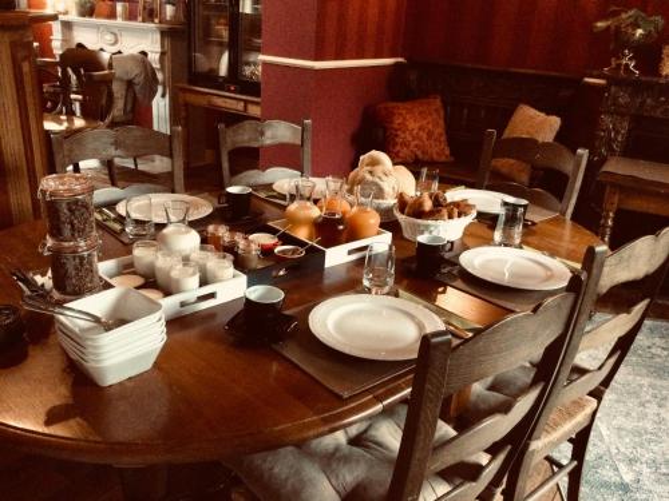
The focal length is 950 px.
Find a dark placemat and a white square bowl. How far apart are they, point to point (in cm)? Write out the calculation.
Dark placemat: at (351, 366), depth ≈ 183.9 cm
White square bowl: at (109, 352), depth ≈ 169.4 cm
Gap in the image plane ≈ 43.8 cm
Depth gap = 183.9 − 169.4 = 14.5 cm
Total distance = √(gap in the image plane² + depth gap²) = √(43.8² + 14.5²) = 46.1 cm
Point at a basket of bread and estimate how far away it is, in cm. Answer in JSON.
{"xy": [432, 215], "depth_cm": 241.5}
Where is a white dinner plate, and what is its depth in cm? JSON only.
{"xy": [372, 326], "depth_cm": 197.8}
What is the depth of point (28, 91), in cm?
367.5
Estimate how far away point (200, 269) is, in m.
2.052
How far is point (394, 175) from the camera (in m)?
2.655
